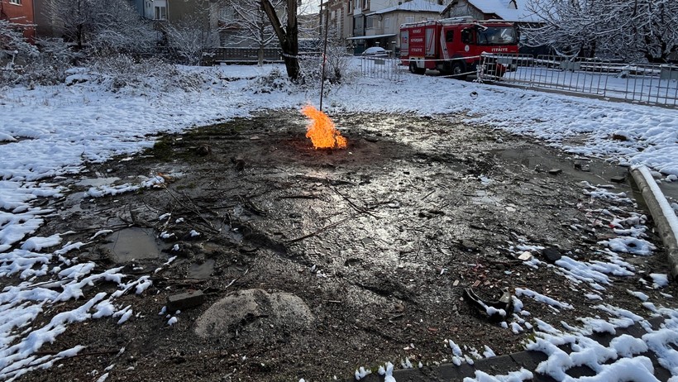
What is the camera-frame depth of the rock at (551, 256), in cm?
446.1
